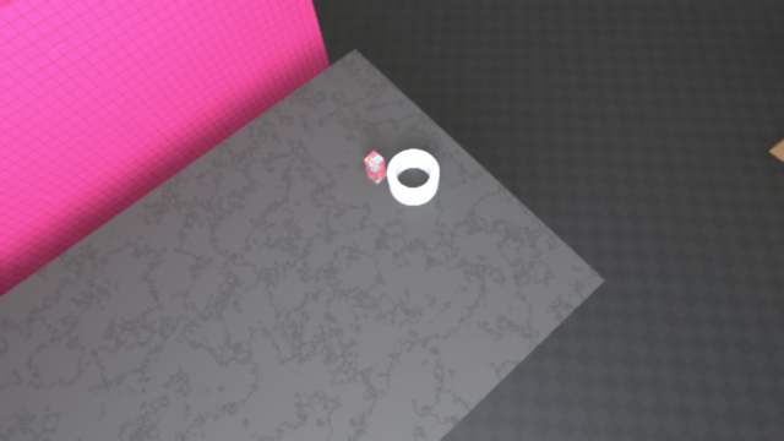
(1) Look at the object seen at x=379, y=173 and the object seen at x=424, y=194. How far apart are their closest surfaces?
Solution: Roughly 0.4 in
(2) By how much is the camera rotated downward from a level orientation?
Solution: Roughly 68°
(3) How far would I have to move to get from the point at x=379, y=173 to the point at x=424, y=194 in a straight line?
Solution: Roughly 4.2 in
